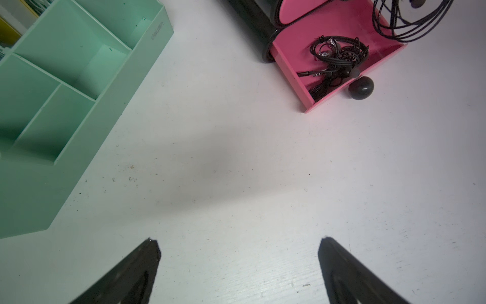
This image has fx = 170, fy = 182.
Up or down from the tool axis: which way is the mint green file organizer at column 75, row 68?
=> To aim directly at the mint green file organizer at column 75, row 68, the end effector must shift, in its own frame, up.
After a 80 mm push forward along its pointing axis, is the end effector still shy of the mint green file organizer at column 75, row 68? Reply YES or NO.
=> YES
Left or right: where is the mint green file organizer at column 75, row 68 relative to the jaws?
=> To line up with the mint green file organizer at column 75, row 68, the gripper must shift left.
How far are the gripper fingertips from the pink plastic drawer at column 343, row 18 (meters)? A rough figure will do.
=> The distance from the fingertips to the pink plastic drawer at column 343, row 18 is 0.36 m.
